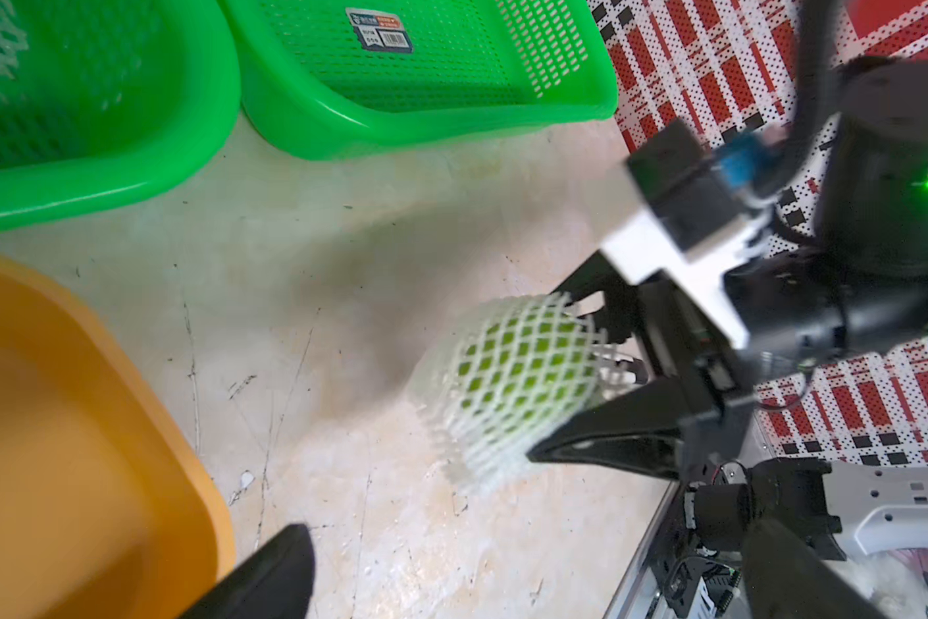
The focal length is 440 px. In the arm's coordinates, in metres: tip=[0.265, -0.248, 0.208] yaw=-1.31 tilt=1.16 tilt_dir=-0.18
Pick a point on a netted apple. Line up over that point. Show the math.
Netted apple: pixel (519, 365)
Spot straight below the gripper: (253, 556)
Error right in the image ≈ 0.059 m
Error up in the image ≈ 0.072 m
Image right, in the arm's axes = (cos(yaw), sin(yaw)) = (cos(-1.31), sin(-1.31)) = (0.258, -0.966)
Image up, in the arm's axes = (-sin(yaw), cos(yaw)) = (0.966, 0.258)
Move = error right · image right + error up · image up = 0.059 · (0.258, -0.966) + 0.072 · (0.966, 0.258) = (0.085, -0.038) m
New position = tip + move = (0.265, -0.248) + (0.085, -0.038) = (0.350, -0.286) m
Length of the move = √(0.085² + (-0.038)²) = 0.093 m
Lined up before the move (within 0.02 m)? 0.093 ≥ 0.02, so no
